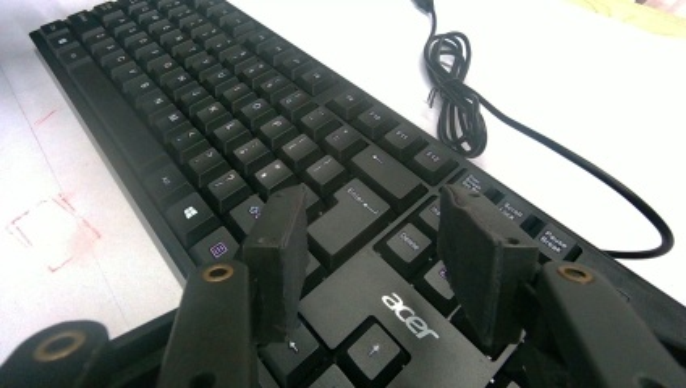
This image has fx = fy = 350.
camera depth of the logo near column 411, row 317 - 4.9in
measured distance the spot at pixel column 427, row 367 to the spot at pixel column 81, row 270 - 5.9in
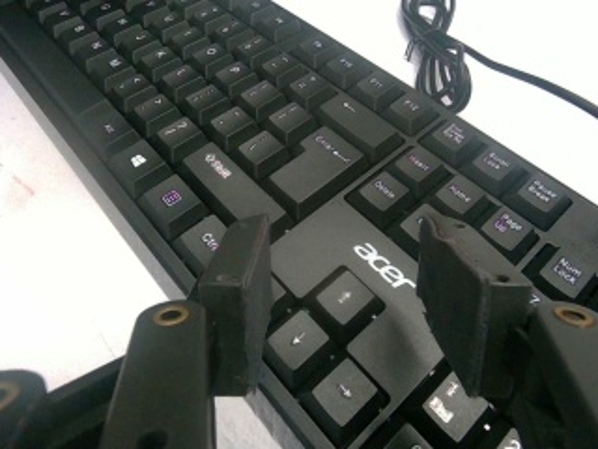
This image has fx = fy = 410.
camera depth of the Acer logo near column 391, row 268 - 5.1in
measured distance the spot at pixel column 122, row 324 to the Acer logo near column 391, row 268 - 3.6in
